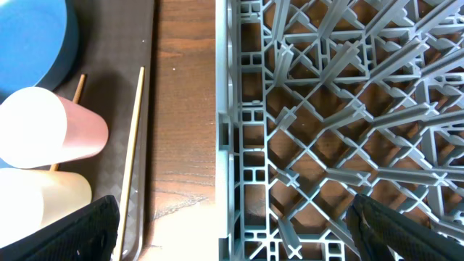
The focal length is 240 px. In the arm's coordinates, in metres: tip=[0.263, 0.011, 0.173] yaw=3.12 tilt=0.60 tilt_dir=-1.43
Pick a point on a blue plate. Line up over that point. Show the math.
Blue plate: pixel (39, 33)
Going straight down, the gripper lands at: (246, 185)
Offset right in the image ≈ -0.289 m
Offset up in the image ≈ 0.202 m
Image right, in the arm's axes = (cos(yaw), sin(yaw)) = (cos(3.12), sin(3.12)) = (-1.000, 0.022)
Image up, in the arm's axes = (-sin(yaw), cos(yaw)) = (-0.022, -1.000)
Move = offset right × image right + offset up × image up = -0.289 × (-1.000, 0.022) + 0.202 × (-0.022, -1.000) = (0.285, -0.208) m
Target = tip + move = (0.263, 0.011) + (0.285, -0.208) = (0.548, -0.197) m
Length of the move = √(0.285² + (-0.208)²) = 0.353 m
Lined up before the move (within 0.02 m)? 0.353 ≥ 0.02, so no
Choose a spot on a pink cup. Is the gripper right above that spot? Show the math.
Pink cup: pixel (54, 133)
Going straight down, the gripper lands at: (246, 185)
Offset right in the image ≈ -0.172 m
Offset up in the image ≈ 0.048 m
Image right, in the arm's axes = (cos(yaw), sin(yaw)) = (cos(3.12), sin(3.12)) = (-1.000, 0.022)
Image up, in the arm's axes = (-sin(yaw), cos(yaw)) = (-0.022, -1.000)
Move = offset right × image right + offset up × image up = -0.172 × (-1.000, 0.022) + 0.048 × (-0.022, -1.000) = (0.171, -0.052) m
Target = tip + move = (0.263, 0.011) + (0.171, -0.052) = (0.434, -0.041) m
Length of the move = √(0.171² + (-0.052)²) = 0.179 m
Lined up (within 0.02 m)? 0.179 ≥ 0.02, so no
